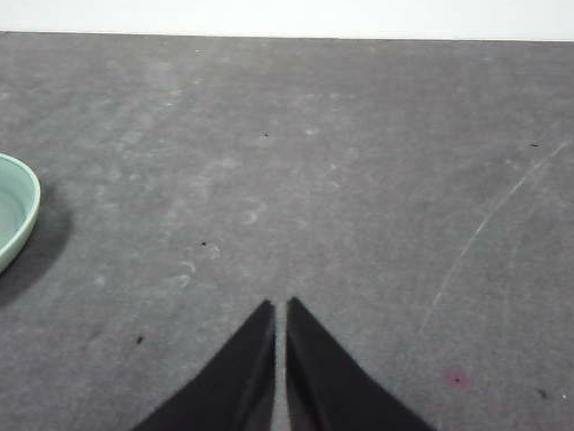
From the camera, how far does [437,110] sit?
0.493 meters

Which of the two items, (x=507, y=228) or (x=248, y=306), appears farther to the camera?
(x=507, y=228)

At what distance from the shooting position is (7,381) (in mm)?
249

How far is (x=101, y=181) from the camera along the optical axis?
0.395m

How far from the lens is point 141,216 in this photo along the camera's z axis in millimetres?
358

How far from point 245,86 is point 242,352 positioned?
19.15 inches

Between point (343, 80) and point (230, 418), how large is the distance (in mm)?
521

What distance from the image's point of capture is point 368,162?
1.358ft

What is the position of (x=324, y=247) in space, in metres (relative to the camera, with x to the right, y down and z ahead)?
(0.024, 0.020, 0.328)

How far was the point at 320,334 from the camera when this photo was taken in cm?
10.3

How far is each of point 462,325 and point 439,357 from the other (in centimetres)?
2.6

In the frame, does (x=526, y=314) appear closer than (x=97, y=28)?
Yes

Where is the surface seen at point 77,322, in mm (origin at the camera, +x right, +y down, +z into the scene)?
(-112, 58, 278)

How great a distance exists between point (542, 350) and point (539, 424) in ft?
0.144

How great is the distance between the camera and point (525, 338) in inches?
10.53

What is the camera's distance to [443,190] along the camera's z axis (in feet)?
1.246

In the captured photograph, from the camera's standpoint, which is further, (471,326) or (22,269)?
(22,269)

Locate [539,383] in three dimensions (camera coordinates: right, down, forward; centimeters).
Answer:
(11.7, 7.8, 24.6)

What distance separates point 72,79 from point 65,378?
419 millimetres

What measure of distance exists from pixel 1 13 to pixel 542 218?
2.405ft

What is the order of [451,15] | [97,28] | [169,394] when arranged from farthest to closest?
[97,28] → [451,15] → [169,394]

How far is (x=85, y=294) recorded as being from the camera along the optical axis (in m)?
0.296

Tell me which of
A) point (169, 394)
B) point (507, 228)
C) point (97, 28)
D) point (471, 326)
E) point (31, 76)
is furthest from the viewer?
point (97, 28)
